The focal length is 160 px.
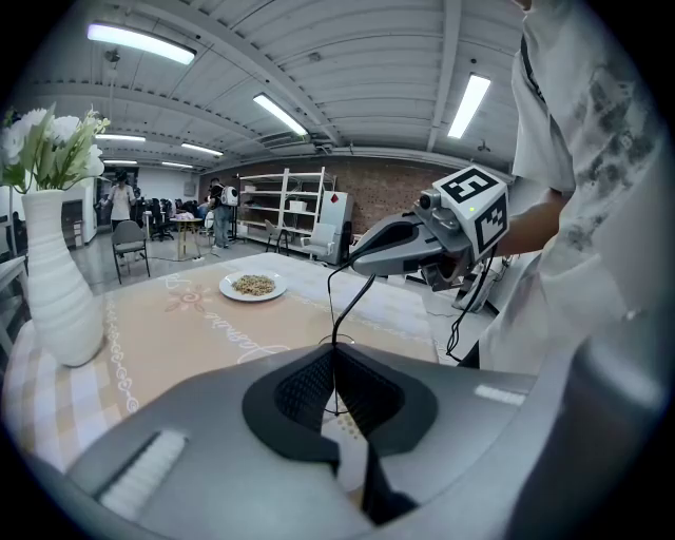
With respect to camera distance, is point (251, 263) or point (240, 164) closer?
point (251, 263)

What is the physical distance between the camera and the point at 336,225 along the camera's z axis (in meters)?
3.221

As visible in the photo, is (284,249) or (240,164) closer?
(284,249)

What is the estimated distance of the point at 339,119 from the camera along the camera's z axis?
2.412m

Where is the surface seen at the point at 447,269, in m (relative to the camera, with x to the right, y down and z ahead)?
(0.143, 0.004, 0.170)

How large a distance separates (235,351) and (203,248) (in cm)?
401.1

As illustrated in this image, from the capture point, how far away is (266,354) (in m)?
0.184

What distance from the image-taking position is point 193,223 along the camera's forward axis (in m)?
2.415

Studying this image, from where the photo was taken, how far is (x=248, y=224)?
13.930ft

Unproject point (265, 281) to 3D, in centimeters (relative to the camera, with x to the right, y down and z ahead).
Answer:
(-15.7, 3.5, 35.6)

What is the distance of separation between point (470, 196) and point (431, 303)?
8.733ft

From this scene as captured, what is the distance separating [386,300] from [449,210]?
29.2cm

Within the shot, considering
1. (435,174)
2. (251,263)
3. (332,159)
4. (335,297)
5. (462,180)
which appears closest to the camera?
(462,180)

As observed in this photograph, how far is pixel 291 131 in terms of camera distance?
288.8 centimetres

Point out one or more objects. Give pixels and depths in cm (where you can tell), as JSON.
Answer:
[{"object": "vase", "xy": [59, 295]}, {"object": "plate", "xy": [253, 284], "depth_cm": 32.9}]

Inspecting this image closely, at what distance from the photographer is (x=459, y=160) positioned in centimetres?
233.3

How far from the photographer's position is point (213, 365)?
14.5 centimetres

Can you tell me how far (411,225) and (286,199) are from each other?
13.304 ft
